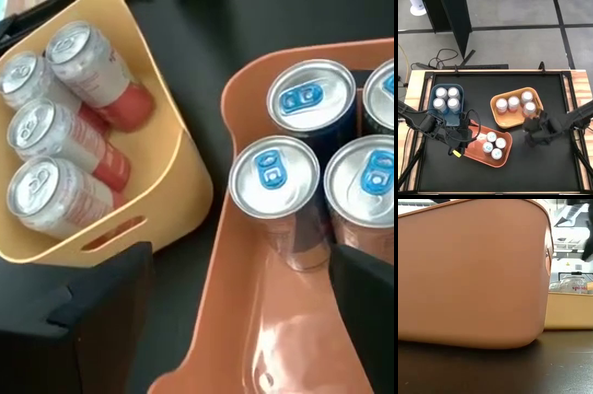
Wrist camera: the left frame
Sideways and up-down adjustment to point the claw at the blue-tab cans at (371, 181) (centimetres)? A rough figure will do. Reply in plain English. Approximately 7 centimetres right and 0 centimetres up.
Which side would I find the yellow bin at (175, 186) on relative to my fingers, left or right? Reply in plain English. It's left for the yellow bin at (175, 186).
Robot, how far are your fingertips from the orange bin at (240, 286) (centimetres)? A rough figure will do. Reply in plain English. 19 centimetres, roughly.
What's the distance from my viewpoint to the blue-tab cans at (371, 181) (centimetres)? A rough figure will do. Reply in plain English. 18 centimetres.
